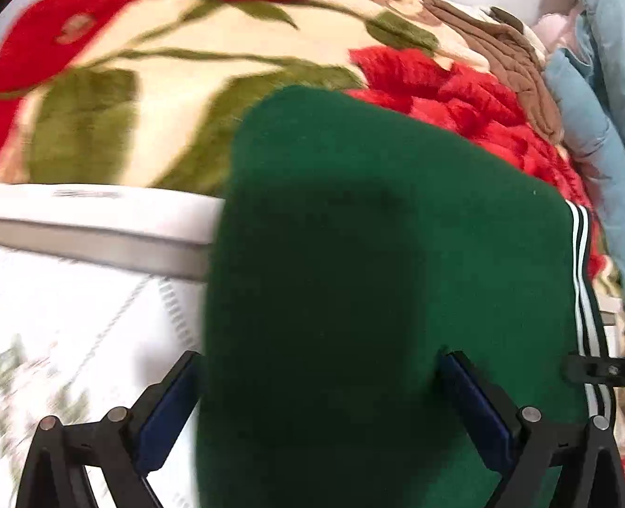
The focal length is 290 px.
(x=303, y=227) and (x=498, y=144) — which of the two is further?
(x=498, y=144)

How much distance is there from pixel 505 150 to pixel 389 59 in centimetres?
15.6

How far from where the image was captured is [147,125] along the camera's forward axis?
0.171 meters

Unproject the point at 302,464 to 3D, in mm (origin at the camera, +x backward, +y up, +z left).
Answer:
(-84, -76, 4)

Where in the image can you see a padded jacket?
(621, 129)

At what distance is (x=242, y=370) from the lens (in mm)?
91

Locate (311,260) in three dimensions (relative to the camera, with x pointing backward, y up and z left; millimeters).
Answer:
(-101, -2, 0)

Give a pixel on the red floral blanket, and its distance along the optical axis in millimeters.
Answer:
[133, 68], 186 millimeters

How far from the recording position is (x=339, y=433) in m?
0.088

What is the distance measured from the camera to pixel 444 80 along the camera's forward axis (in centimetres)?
26.0

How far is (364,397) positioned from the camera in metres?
0.092

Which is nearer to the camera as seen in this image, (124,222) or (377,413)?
(377,413)

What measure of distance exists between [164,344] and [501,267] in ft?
0.575

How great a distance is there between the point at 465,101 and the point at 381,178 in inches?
9.82

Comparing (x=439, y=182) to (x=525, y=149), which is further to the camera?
(x=525, y=149)

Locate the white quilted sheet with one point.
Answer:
(67, 317)

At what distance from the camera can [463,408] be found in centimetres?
8.0

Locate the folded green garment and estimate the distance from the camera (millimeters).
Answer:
(368, 288), 101 millimeters

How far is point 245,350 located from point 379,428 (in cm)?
5.7

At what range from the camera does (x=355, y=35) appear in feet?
0.859

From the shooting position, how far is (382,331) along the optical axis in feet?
0.321
